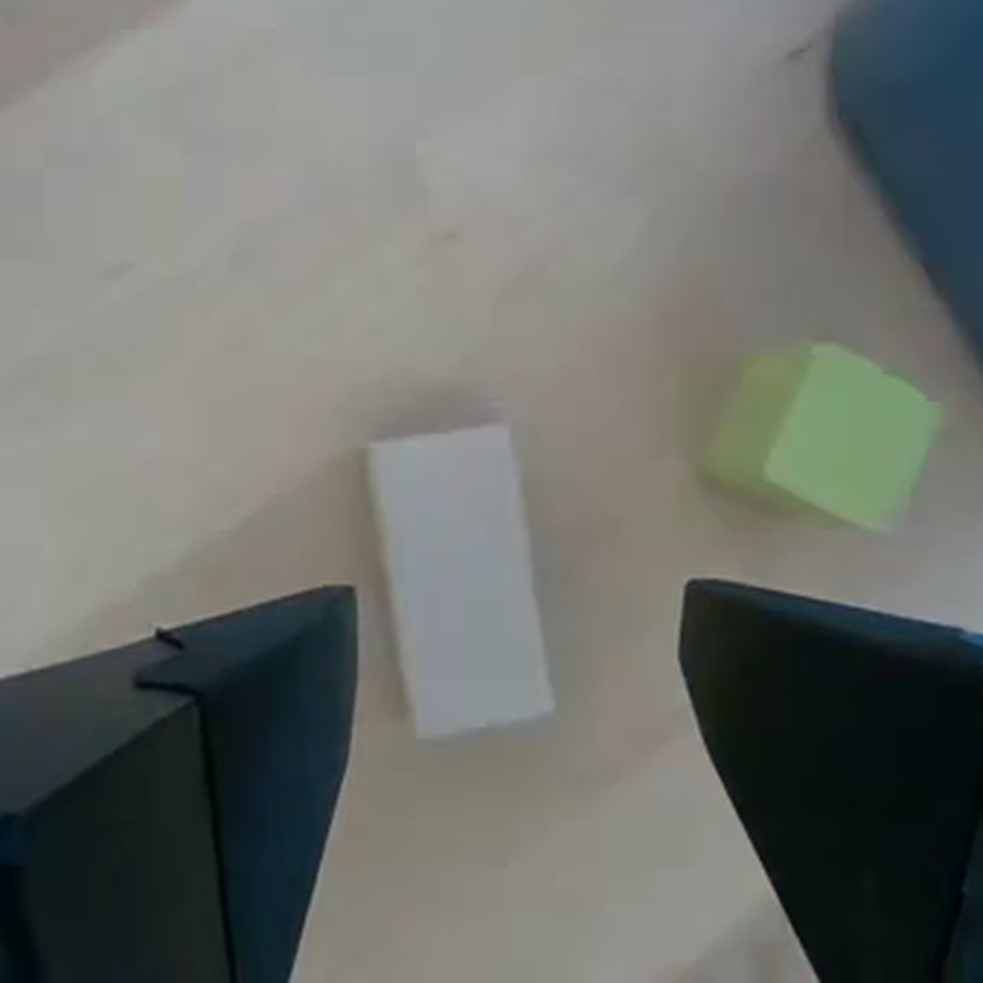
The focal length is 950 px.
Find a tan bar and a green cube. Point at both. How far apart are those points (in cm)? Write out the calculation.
Tan bar: pixel (466, 577), depth: about 19.2 cm
Green cube: pixel (821, 431), depth: about 18.5 cm
Difference in the image plane: about 7.5 cm
Depth difference = 19.2 - 18.5 = 0.7 cm
Total distance = sqrt(difference in the image plane^2 + depth difference^2) = sqrt(7.5^2 + 0.7^2) = 7.5 cm
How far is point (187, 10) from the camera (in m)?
0.182
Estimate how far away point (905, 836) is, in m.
0.069
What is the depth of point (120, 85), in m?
0.180
